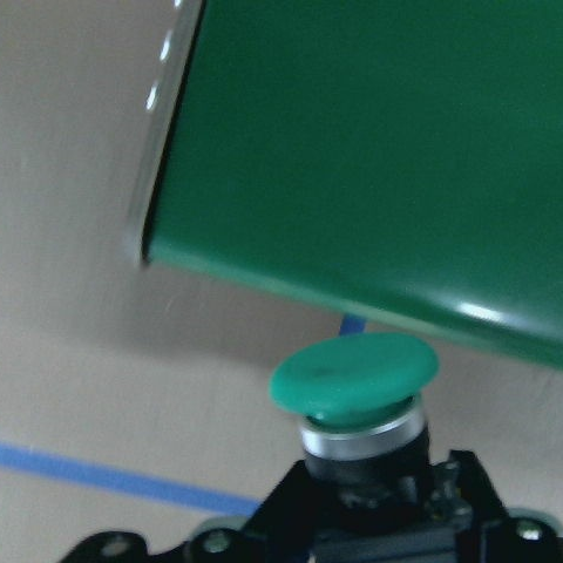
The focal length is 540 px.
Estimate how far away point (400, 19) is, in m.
0.15
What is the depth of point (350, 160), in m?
0.15
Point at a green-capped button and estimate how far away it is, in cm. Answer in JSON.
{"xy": [346, 381], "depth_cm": 11.5}
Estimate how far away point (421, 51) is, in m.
0.15
